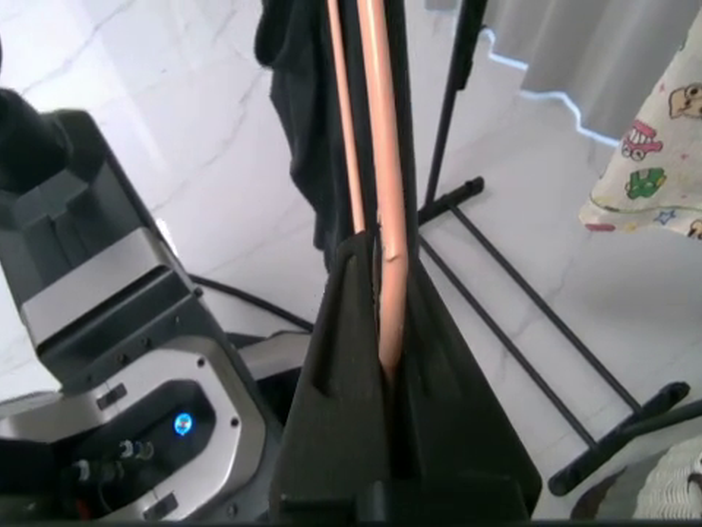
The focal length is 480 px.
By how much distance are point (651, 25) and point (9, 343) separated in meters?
1.793

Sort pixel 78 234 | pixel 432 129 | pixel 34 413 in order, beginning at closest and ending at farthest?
1. pixel 34 413
2. pixel 78 234
3. pixel 432 129

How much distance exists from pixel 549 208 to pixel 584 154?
0.241m

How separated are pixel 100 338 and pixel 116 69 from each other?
1.582 meters

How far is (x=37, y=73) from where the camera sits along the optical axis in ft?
5.468

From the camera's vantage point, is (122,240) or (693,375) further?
(693,375)

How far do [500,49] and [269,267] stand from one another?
43.83 inches

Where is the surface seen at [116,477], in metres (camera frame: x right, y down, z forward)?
(-0.190, 0.174, 0.372)

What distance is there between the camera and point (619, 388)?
1.100 m

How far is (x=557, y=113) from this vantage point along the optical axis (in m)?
1.526

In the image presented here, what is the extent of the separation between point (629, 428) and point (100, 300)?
3.401 feet

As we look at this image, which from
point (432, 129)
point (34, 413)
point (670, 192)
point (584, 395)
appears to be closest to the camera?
point (34, 413)

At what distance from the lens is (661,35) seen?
46.22 inches

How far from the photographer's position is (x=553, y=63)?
148.5 centimetres

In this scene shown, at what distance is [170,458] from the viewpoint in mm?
386

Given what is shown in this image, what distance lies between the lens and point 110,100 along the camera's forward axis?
5.219ft

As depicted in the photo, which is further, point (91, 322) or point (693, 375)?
point (693, 375)

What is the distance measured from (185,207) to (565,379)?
1116 millimetres

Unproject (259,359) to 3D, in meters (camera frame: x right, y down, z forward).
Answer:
(-0.176, 0.184, 0.902)

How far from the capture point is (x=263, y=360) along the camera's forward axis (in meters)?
0.901

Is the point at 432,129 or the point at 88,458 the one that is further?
the point at 432,129

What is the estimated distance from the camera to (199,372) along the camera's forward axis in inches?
15.77

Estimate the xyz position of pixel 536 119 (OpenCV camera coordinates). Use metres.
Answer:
(0.591, -0.461, 1.518)
